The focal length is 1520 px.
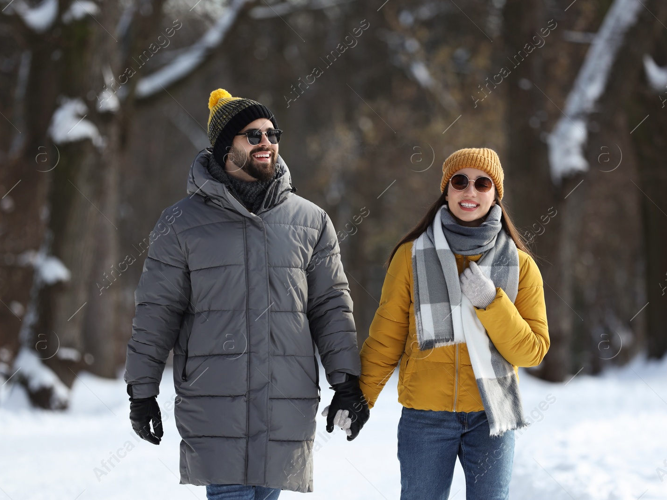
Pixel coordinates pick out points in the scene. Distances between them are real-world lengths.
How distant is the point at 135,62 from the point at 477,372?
1568 centimetres

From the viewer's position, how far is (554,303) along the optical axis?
18985 millimetres

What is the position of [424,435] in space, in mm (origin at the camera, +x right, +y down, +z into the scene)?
(348, 707, 5807)

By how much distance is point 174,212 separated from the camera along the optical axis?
20.4 feet

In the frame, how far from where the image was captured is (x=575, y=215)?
1967 centimetres

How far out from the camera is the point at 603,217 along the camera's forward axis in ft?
113

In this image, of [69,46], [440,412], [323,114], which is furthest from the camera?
[323,114]

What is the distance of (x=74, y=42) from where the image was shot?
17.1 meters

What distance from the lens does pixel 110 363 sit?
78.2 ft

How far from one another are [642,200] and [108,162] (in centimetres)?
984

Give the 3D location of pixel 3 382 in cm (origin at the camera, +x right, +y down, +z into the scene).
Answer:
(-387, 156, 1785)

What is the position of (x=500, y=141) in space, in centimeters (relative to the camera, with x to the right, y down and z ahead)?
(318, -206, 2903)

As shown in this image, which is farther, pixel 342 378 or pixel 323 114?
pixel 323 114

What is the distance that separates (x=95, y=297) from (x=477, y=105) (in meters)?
9.21

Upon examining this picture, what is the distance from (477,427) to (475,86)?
24717mm

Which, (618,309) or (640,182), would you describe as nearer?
(640,182)

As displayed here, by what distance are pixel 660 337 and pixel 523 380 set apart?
418 centimetres

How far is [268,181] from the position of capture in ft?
20.7

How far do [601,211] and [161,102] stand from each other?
13162 mm

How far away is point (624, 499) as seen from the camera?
26.2 ft

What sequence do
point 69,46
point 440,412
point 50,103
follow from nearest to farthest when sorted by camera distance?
point 440,412
point 69,46
point 50,103

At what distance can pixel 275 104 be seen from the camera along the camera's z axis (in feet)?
107

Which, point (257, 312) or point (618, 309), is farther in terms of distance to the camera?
point (618, 309)
